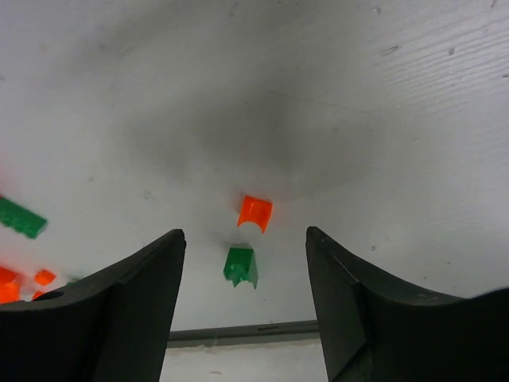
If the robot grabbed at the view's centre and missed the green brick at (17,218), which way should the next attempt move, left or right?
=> Left
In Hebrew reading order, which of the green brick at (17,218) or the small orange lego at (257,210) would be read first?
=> The small orange lego
